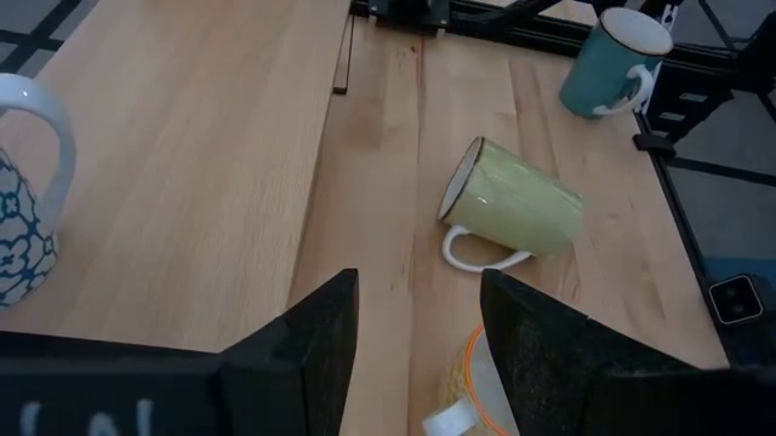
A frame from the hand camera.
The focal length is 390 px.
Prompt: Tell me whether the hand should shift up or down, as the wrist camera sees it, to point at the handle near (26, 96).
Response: up

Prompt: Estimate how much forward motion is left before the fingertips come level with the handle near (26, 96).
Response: about 52 millimetres

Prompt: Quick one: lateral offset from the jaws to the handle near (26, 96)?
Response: 144 millimetres to the left

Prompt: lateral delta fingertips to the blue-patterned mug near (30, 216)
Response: 172 millimetres to the left

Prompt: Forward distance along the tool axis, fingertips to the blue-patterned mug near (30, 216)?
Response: about 68 millimetres

